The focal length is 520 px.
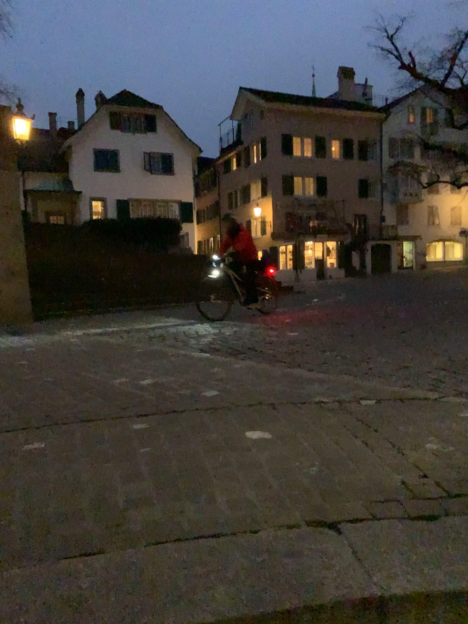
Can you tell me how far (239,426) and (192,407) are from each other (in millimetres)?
500

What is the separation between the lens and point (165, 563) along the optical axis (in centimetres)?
116

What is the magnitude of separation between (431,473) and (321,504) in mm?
436

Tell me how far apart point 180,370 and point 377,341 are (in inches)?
74.7

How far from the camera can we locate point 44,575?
3.69ft

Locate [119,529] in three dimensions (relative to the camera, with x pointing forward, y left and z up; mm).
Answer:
(1326, 291, -573)

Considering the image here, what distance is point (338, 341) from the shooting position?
480 centimetres

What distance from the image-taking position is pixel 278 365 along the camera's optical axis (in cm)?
394

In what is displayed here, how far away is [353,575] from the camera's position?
111 cm

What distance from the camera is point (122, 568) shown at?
1.15 meters

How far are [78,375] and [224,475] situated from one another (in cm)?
237

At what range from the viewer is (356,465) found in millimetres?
1755

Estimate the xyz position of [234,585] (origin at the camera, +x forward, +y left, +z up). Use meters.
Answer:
(1.08, 0.00, -0.58)

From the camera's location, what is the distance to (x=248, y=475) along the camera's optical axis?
1693mm

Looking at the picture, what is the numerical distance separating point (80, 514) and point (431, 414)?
1656 millimetres

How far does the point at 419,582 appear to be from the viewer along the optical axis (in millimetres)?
1092

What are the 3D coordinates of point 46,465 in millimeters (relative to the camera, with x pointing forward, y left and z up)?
(1858, 670, -576)

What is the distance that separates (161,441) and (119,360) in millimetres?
2329
